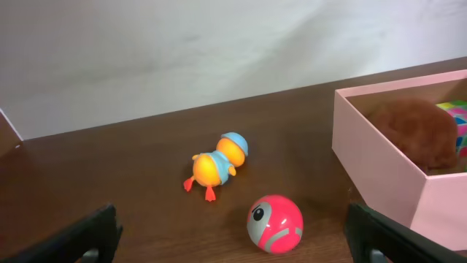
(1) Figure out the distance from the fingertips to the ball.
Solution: 14.5 cm
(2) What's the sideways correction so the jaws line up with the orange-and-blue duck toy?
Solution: left 2.8 cm
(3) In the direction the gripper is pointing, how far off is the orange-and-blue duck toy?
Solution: 21.0 cm
